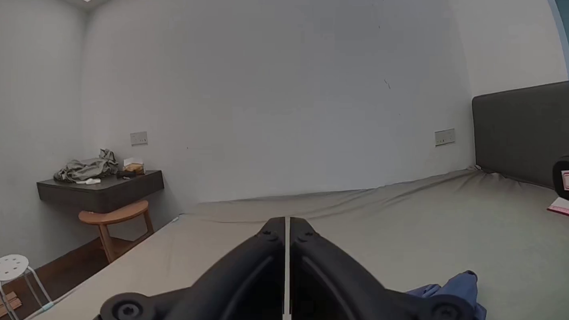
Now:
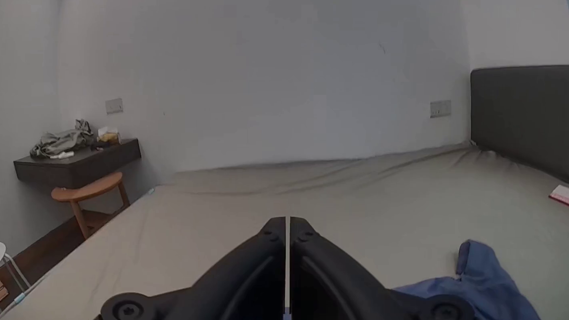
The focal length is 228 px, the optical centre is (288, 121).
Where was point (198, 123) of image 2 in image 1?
[219, 158]
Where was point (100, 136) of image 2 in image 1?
[126, 166]
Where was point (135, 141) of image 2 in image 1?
[159, 173]
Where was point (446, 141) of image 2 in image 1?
[452, 167]
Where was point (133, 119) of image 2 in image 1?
[156, 151]
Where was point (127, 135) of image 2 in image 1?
[151, 167]
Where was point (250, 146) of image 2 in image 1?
[268, 179]
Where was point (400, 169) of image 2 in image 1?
[408, 196]
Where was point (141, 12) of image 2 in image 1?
[166, 53]
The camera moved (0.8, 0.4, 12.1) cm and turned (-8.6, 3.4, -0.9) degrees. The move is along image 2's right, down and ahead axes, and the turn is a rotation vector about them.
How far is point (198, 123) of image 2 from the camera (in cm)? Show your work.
Match in image 1: (219, 158)
Lens distortion: small
With the camera's turn undone = (219, 158) rotated by (8.6, -3.4, 0.9) degrees = (205, 123)
Parallax in x = 205 - 198 = 7 px, too small to triangulate
Depth by eye: about 130.9 cm
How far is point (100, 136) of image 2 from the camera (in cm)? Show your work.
Match in image 1: (126, 166)
Lens distortion: too large to triangulate
Depth by eye: about 112.5 cm
